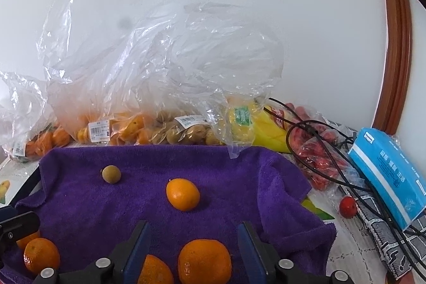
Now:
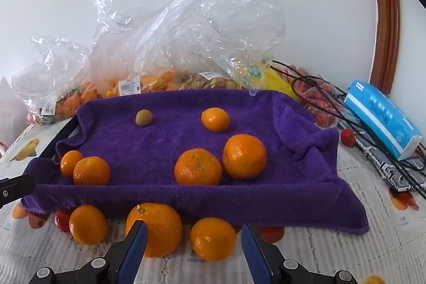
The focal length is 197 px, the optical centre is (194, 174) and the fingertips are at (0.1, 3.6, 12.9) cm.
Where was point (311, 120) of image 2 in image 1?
[304, 196]
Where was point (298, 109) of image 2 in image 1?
[291, 174]
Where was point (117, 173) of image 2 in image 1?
[68, 256]
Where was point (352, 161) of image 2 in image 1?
[349, 245]
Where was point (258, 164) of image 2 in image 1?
[219, 283]
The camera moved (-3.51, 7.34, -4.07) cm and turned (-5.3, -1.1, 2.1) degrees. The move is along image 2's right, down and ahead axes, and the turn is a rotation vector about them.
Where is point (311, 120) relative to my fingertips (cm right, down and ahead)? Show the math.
Same point in image 1: (304, 196)
Lens distortion: too large to triangulate
Estimated depth ≈ 24.7 cm
Right of the camera ≈ 17.3 cm
Down from the camera ≈ -8.1 cm
Offset = (right, down, depth) - fingertips = (17.3, -8.1, 24.7) - (0.1, 3.6, 12.9) = (17.2, -11.7, 11.8) cm
Would closing now pinch that exact spot? no
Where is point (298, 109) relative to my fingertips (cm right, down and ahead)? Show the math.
Same point in image 1: (291, 174)
Lens distortion: too large to triangulate
Estimated depth ≈ 25.6 cm
Right of the camera ≈ 15.7 cm
Down from the camera ≈ -9.9 cm
Offset = (right, down, depth) - fingertips = (15.7, -9.9, 25.6) - (0.1, 3.6, 12.9) = (15.6, -13.5, 12.7) cm
Would closing now pinch that exact spot? no
